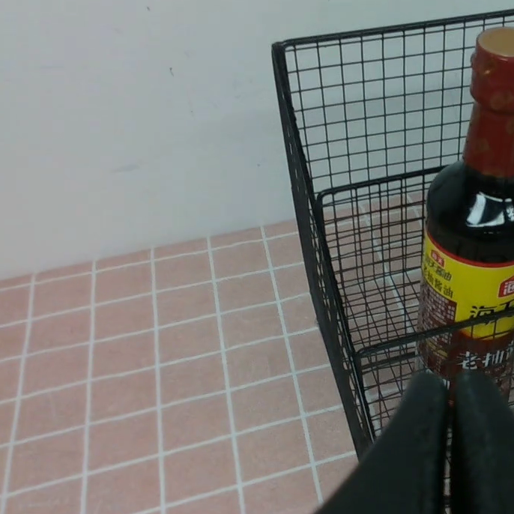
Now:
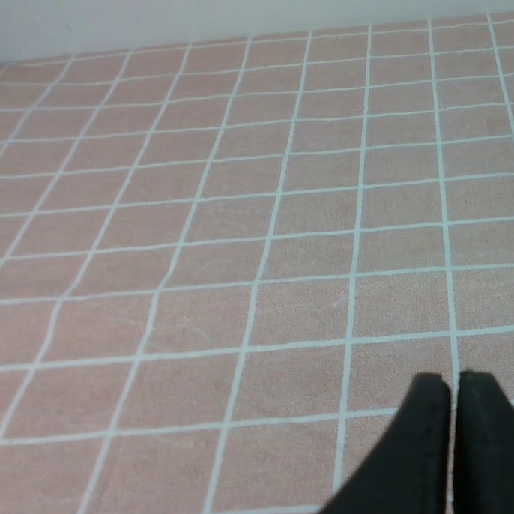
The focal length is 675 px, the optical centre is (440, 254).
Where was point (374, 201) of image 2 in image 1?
[174, 470]
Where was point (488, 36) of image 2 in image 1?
[264, 254]
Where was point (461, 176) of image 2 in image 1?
[250, 428]
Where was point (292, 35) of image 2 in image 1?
[75, 268]
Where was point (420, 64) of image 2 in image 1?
[205, 294]
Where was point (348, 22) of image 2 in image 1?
[130, 249]
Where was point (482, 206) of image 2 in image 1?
[270, 460]
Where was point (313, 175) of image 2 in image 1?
[115, 447]
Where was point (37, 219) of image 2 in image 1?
out of view
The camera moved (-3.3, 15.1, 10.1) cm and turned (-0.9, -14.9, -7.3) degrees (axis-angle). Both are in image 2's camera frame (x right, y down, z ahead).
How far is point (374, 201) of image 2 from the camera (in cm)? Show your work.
Match in image 1: (174, 470)
Lens distortion: small
Without the rotation = (174, 470) rotated by (0.9, 14.9, 7.3) degrees = (340, 422)
Shift in y = 422 - 201 = 221 px
Pixels from centre = 422 - 254 = 168 px
Depth = (focal length * move down - pixels from centre * move ahead) / shift = (675 * 15.1 - 168 * 10.1) / 221 = (10192.5 - 1696.8) / 221 = 8495.7 / 221 = 38.4 cm
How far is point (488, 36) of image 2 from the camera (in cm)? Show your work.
Match in image 1: (264, 254)
Lens distortion: small
Without the rotation = (264, 254) rotated by (0.9, 14.9, 7.3) degrees = (445, 233)
Shift in y = 233 - 36 = 197 px
Pixels from centre = 233 - 254 = -21 px
Depth = (focal length * move down - pixels from centre * move ahead) / shift = (675 * 15.1 - (-21) * 10.1) / 197 = (10192.5 - (-212.1)) / 197 = 10404.6 / 197 = 52.8 cm
